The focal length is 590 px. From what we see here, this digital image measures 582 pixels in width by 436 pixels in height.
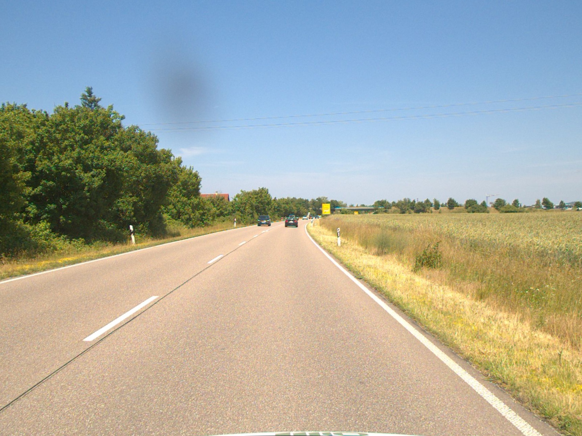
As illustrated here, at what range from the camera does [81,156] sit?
2868 centimetres

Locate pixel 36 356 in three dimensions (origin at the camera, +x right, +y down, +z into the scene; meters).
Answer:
(-2.78, 1.45, 6.43)

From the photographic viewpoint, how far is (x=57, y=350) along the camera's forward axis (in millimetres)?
6795

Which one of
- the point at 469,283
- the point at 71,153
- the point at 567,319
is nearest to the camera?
the point at 567,319

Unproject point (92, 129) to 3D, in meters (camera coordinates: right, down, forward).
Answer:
(-10.24, -4.33, 30.21)

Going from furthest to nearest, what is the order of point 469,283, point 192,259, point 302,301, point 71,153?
point 71,153 > point 192,259 > point 469,283 > point 302,301

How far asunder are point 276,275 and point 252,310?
5.74 meters

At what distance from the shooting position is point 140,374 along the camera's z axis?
568cm

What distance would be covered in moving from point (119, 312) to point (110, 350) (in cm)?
261

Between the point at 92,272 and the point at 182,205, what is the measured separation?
142 ft

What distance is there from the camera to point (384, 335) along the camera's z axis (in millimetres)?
7606

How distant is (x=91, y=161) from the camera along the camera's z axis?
29.4m

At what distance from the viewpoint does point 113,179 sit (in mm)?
31885

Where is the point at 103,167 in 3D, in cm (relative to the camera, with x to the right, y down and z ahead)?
(-942, -240, 2943)

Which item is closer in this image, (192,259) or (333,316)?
(333,316)

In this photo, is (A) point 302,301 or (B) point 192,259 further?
(B) point 192,259

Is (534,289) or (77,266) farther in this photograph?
(77,266)

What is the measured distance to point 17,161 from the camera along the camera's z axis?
69.6 feet

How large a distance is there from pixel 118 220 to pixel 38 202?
9.59 m

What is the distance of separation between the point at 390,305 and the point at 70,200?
2217 cm

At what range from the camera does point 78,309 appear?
9678 mm

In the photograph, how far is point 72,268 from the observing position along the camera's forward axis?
56.3 ft

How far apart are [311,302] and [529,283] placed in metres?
5.43
